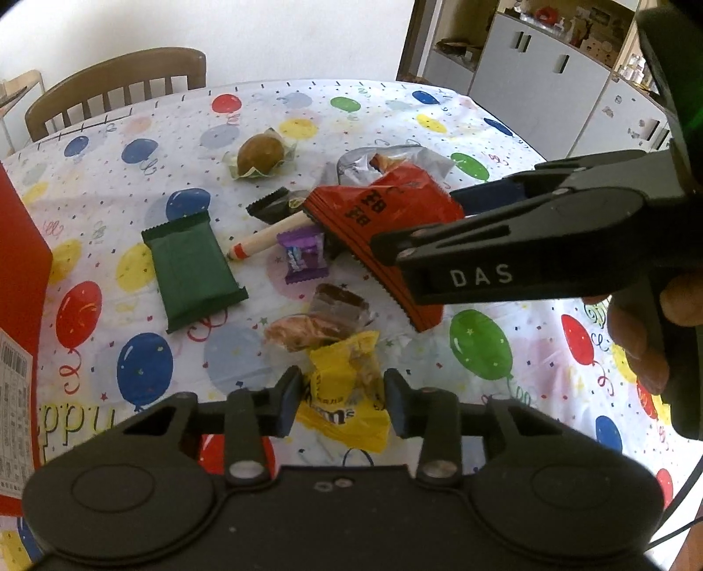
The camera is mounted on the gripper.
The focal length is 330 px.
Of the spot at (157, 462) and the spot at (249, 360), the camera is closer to the spot at (157, 462).
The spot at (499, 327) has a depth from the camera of 8 in.
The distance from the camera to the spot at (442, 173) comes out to 10 in.
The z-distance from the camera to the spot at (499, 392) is 7 in.
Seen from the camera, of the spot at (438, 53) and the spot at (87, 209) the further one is the spot at (438, 53).
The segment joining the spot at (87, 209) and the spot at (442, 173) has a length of 13 in.
